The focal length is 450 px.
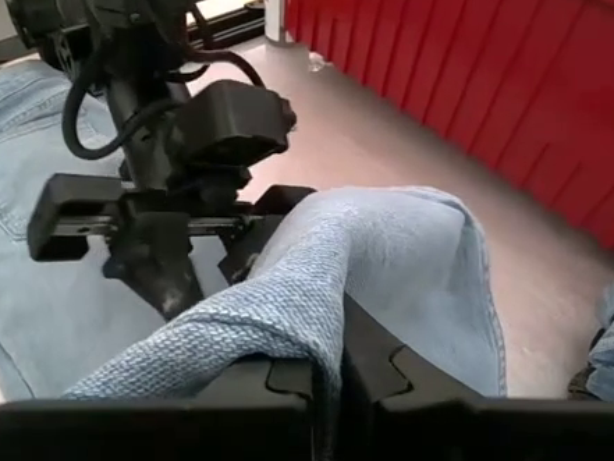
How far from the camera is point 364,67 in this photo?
1.865 ft

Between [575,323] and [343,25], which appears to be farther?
[343,25]

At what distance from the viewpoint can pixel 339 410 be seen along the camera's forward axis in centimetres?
7.8

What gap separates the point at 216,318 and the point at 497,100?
17.63 inches

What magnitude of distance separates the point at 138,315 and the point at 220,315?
320 mm

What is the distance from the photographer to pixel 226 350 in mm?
71

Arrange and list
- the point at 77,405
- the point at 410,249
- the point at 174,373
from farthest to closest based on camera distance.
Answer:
the point at 410,249 → the point at 174,373 → the point at 77,405

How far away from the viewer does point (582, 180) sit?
42.8 centimetres

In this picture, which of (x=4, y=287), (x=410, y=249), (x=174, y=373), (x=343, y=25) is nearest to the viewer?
(x=174, y=373)

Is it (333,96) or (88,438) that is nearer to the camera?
(88,438)

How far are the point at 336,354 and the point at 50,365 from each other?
1.109ft

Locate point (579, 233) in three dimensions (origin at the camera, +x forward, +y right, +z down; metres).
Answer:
(0.483, 0.276, 0.003)

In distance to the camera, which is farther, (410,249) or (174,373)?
(410,249)

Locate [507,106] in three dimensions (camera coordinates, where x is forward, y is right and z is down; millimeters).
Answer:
(446, 190, -118)

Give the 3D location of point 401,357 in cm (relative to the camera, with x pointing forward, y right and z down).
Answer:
(7.1, 1.4, 2.0)

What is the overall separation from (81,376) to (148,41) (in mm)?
247

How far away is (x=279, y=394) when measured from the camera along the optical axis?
0.058 metres

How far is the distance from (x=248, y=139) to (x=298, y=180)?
280 millimetres

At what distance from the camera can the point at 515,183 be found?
0.491 metres

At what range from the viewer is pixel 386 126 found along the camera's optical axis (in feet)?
1.970

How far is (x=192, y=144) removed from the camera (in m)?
0.241

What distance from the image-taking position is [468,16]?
430mm
